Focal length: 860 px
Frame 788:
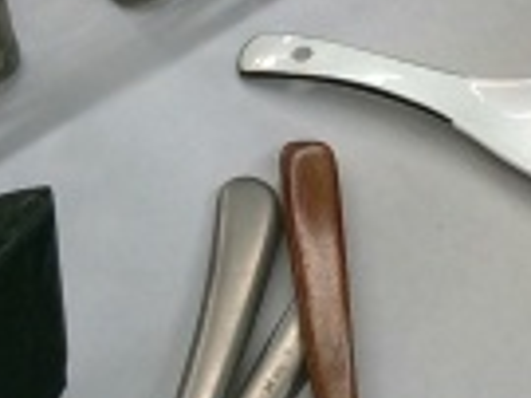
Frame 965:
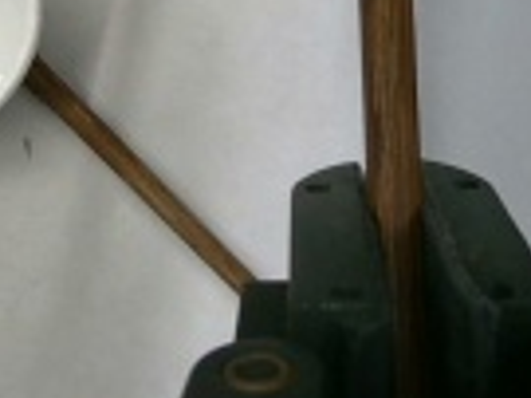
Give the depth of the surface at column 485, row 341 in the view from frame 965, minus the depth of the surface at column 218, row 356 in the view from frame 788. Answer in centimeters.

-13.8 centimeters

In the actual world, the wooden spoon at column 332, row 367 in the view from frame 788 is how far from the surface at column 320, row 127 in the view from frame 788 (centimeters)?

7.9 centimeters

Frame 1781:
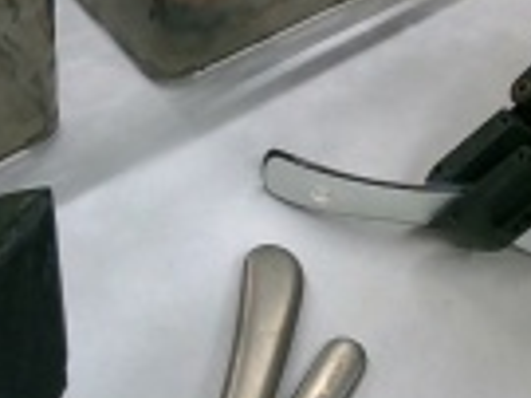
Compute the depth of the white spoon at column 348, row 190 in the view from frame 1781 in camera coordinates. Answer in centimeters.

26.8 centimeters

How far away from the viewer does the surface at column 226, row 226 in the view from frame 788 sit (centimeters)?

23.4 centimeters

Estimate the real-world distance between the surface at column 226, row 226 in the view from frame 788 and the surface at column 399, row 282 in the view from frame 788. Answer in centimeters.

5.0 centimeters

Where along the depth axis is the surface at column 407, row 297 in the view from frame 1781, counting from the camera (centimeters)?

25.9 centimeters

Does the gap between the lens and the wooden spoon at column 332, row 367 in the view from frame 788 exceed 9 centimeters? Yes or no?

Yes

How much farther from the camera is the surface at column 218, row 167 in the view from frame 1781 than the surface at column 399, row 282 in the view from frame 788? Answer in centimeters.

4.3 centimeters

